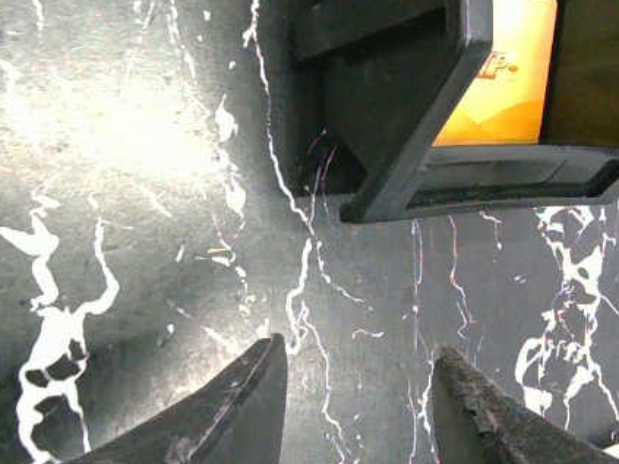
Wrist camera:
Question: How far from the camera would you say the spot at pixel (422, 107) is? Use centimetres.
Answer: ~15.3 cm

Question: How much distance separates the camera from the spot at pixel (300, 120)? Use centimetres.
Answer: ~20.6 cm

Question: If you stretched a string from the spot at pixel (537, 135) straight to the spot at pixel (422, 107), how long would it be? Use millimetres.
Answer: ~114 mm

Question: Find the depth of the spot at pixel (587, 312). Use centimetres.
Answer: ~28.0 cm

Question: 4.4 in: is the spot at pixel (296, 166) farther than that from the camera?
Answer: Yes

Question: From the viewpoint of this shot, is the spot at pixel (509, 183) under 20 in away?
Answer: Yes

